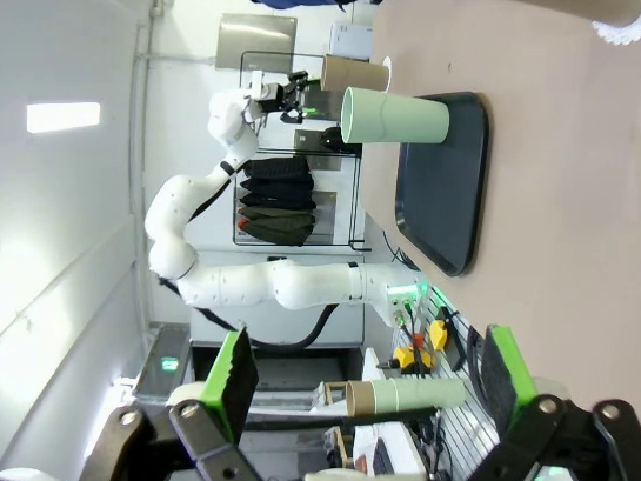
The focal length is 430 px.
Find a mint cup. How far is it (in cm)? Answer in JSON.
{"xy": [374, 117], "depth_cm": 60.4}
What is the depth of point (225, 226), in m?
4.265
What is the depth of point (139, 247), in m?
3.793
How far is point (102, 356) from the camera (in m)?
2.887
